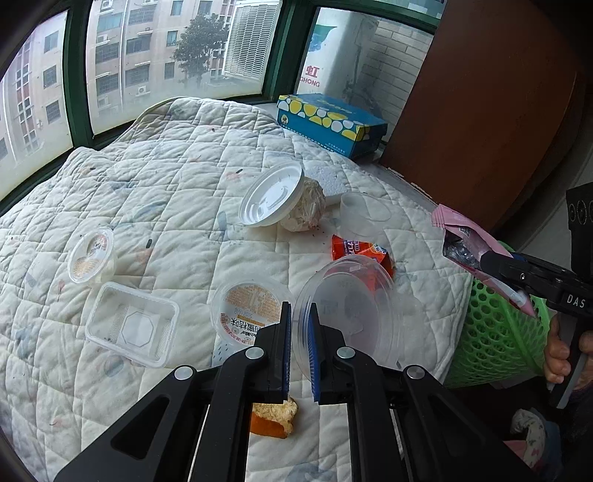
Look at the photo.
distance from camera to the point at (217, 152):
370 millimetres
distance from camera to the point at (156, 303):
177 millimetres
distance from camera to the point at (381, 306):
173 millimetres
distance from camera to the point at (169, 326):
178 millimetres
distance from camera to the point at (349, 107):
481 millimetres
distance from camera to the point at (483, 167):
314 millimetres
